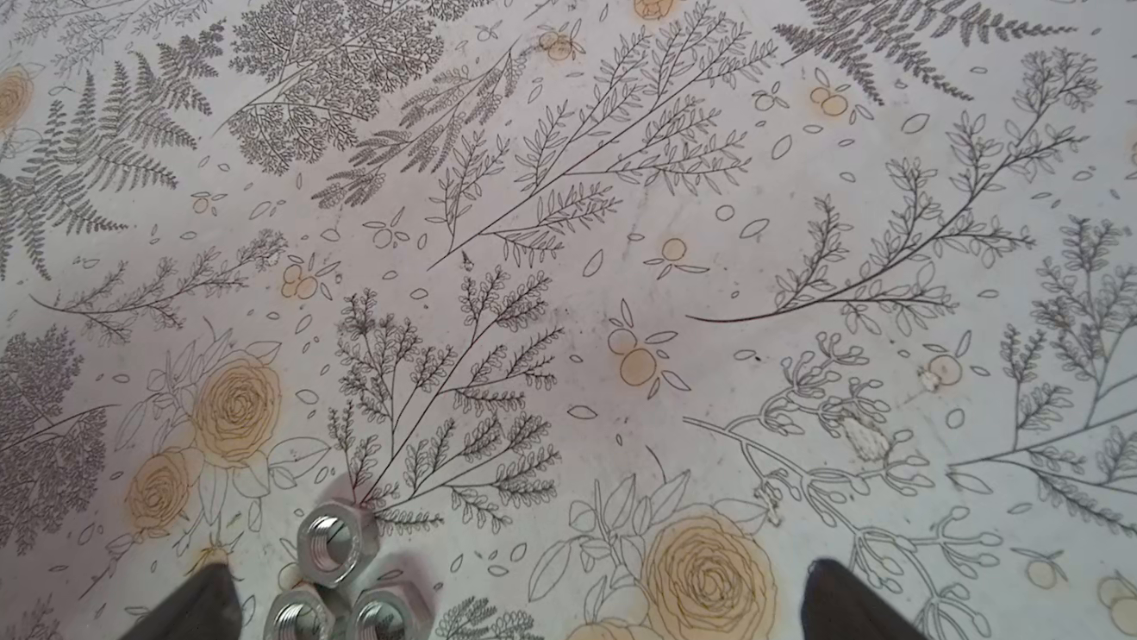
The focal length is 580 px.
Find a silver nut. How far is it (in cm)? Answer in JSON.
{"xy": [390, 627], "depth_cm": 19.1}
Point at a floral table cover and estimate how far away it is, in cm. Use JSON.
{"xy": [620, 166], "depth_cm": 23.0}
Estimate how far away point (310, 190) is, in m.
0.259
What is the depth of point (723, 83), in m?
0.231
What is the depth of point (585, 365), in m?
0.209
